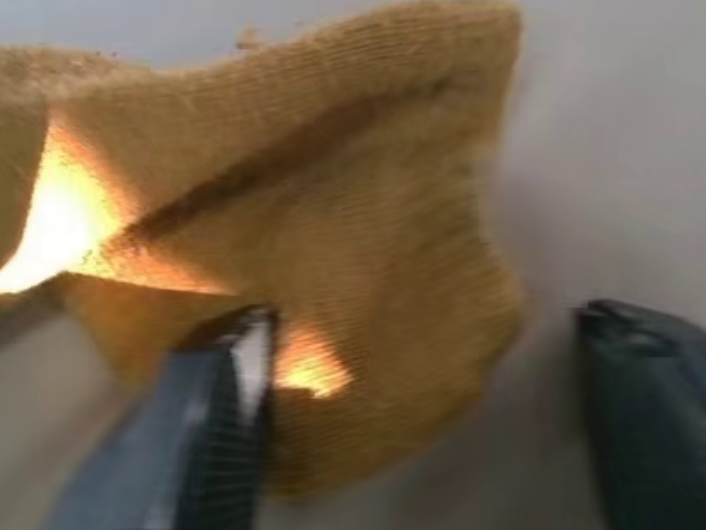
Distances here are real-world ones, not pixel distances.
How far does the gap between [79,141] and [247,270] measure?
0.031 m

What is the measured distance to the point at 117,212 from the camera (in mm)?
103

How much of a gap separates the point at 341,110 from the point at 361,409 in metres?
0.043

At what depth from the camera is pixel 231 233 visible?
0.105m

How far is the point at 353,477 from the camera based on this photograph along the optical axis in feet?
0.300

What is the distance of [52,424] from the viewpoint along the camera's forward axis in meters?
0.103

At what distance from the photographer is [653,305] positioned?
9.8 centimetres

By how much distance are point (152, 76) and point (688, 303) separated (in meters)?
0.085

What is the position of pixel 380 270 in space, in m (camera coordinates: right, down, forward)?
(0.004, 0.001, 0.098)

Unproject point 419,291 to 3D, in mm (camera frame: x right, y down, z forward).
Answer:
(10, 4, 97)

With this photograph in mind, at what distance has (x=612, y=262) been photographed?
101 mm

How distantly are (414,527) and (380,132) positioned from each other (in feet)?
0.185

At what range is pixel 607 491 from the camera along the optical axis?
8.4 centimetres

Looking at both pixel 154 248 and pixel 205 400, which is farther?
pixel 154 248

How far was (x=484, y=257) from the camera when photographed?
0.098 m

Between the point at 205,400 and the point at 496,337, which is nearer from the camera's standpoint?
the point at 205,400

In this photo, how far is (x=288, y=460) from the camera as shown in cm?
9.4

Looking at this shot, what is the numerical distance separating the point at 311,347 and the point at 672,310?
5.3cm

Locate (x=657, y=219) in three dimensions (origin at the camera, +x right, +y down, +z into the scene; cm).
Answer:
(4.8, -0.7, 10.5)
